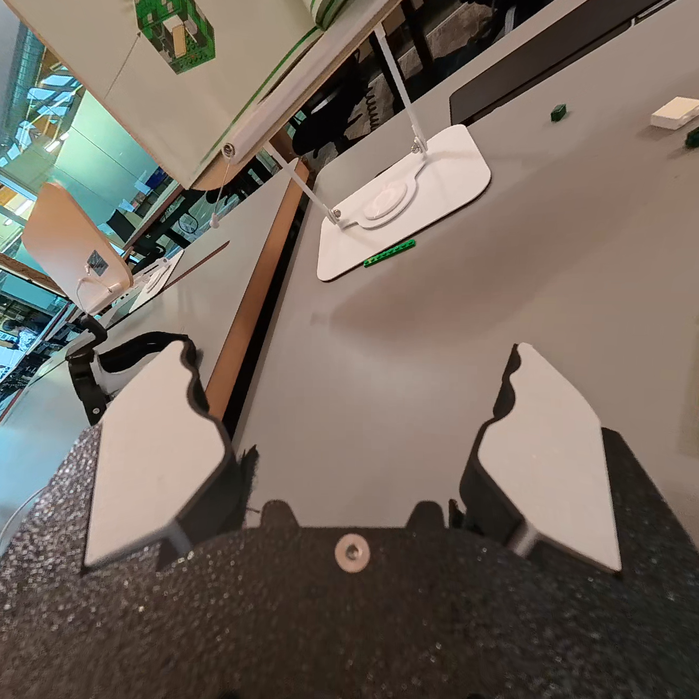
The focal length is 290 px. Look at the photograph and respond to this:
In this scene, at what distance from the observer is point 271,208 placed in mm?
523

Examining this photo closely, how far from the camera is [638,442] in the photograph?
0.143m

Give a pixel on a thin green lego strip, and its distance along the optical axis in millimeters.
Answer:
(390, 254), 327 millimeters

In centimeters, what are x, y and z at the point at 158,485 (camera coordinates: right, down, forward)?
(-4.1, 2.9, 6.3)

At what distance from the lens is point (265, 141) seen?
0.955 ft

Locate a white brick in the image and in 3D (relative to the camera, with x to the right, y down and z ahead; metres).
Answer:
(676, 117), at (0.223, -0.158, 0.200)

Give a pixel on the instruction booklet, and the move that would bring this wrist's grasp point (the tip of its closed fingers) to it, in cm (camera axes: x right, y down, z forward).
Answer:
(169,46), offset (-15.3, -24.8, 10.5)

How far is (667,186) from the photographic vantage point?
0.191 metres

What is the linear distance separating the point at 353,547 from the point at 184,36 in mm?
379

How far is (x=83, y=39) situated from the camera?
0.250 meters

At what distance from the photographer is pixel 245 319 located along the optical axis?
0.394 metres

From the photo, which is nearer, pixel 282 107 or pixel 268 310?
pixel 282 107

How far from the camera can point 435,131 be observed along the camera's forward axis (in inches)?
15.90

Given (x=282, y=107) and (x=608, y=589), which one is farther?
(x=282, y=107)

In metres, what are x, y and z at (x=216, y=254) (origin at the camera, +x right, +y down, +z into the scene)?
(-0.271, -0.193, 0.596)

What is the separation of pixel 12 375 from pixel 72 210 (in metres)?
6.811

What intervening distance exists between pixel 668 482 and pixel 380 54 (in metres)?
2.024

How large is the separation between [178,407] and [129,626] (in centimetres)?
5.1

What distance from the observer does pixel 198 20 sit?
0.238 metres

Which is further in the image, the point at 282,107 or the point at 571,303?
the point at 282,107
